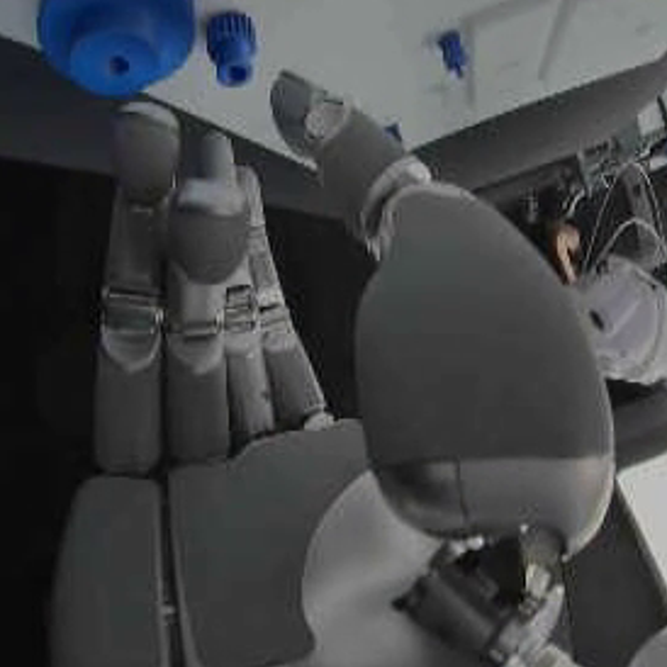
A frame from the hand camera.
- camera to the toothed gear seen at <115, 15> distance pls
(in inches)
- Estimated at 2.7 inches.
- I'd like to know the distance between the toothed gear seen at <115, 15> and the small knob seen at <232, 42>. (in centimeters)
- Looks like 4.8 centimeters.
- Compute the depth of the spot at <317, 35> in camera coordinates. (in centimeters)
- I'd estimate 12.8 centimeters.
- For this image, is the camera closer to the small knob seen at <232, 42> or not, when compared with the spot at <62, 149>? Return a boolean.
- True
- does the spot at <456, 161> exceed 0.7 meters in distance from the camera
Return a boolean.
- False
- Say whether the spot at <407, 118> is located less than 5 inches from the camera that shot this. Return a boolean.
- False
